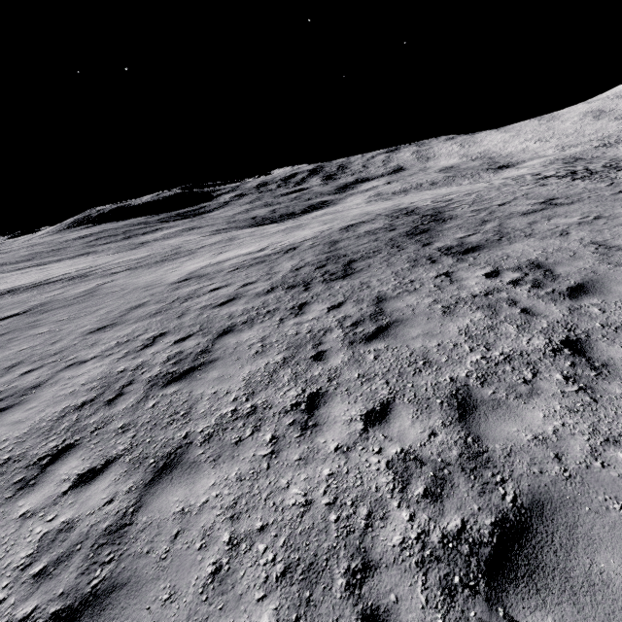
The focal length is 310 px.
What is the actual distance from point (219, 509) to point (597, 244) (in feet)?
35.8

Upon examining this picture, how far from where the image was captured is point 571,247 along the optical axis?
28.3 ft

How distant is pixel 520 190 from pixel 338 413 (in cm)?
2272

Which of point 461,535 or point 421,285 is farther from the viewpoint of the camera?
point 421,285

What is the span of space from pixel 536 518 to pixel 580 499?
1.57 ft

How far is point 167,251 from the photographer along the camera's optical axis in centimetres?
2566

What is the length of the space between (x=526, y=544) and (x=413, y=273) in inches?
291

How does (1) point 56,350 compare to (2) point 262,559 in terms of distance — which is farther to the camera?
(1) point 56,350

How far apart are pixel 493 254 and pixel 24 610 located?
37.5 feet

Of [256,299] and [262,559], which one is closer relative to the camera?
[262,559]

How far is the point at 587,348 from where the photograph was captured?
15.5 feet

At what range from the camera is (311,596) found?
8.55 ft

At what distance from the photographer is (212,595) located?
275 centimetres

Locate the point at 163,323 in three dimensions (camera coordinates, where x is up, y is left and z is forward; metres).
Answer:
(-0.38, 4.57, 9.65)

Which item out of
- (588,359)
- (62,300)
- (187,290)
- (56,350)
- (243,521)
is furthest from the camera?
(62,300)

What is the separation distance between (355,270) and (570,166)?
37.4 metres

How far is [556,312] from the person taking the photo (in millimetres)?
5793

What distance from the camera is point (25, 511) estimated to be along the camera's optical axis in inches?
159

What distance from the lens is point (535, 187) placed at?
20328 mm

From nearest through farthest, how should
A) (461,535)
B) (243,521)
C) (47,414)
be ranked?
(461,535)
(243,521)
(47,414)

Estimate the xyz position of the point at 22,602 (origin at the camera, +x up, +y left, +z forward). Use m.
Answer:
(-2.83, 2.80, 3.02)

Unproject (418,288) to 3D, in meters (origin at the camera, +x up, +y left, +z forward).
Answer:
(0.60, -2.81, 8.15)

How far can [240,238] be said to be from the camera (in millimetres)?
24812
